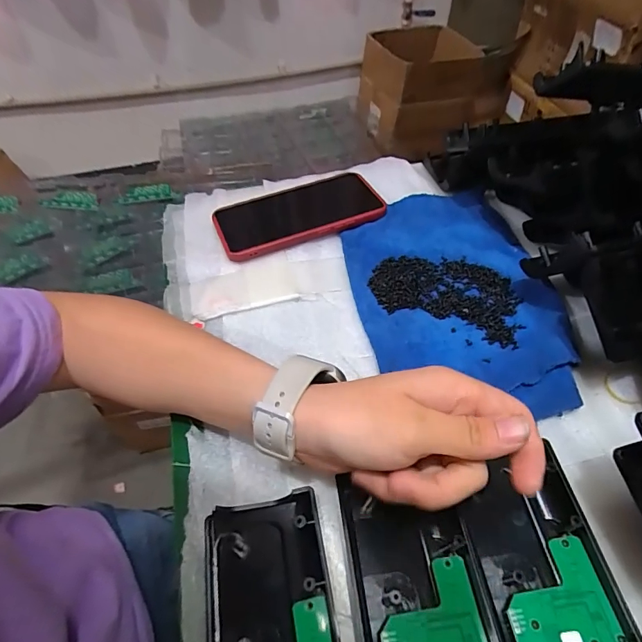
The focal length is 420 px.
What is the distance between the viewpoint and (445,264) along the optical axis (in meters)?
0.378

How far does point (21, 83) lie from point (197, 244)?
1365mm

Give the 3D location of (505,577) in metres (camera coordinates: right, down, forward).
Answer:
(0.104, 0.145, 0.235)

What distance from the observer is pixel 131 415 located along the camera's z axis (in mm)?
948

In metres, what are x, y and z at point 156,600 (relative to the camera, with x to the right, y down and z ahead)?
(-0.143, 0.245, 0.369)

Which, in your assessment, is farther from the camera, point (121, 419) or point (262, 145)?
point (262, 145)

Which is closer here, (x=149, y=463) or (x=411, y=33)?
(x=149, y=463)

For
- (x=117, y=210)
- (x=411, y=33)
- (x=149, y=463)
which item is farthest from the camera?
(x=411, y=33)

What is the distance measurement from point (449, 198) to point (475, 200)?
2.6 centimetres

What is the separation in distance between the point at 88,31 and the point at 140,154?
37.1cm

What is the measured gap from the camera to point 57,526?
15.18 inches

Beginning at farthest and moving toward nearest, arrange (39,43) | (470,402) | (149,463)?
(39,43)
(149,463)
(470,402)

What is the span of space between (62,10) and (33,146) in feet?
1.358

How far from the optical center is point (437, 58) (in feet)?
4.537

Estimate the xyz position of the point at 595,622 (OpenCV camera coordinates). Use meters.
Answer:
(0.141, 0.155, 0.214)

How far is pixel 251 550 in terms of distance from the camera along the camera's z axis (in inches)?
9.72

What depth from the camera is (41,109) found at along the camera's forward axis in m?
1.353

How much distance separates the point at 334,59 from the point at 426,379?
161.4 cm

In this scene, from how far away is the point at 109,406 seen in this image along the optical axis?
0.899 m

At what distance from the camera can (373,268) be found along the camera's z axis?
1.235 feet

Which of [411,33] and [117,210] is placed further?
[411,33]

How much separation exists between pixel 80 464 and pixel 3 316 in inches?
37.02

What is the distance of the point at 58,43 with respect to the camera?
1265 mm
